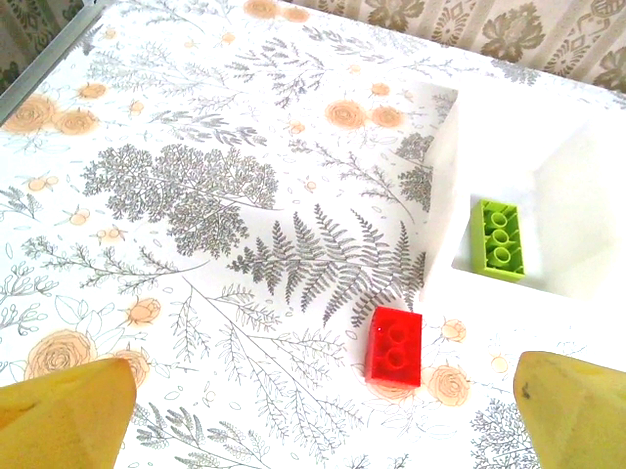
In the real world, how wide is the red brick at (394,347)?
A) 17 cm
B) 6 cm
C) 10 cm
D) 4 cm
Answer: D
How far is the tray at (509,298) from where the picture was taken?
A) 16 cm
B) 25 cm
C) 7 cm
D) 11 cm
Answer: B
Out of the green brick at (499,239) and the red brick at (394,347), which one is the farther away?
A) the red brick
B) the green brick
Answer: B
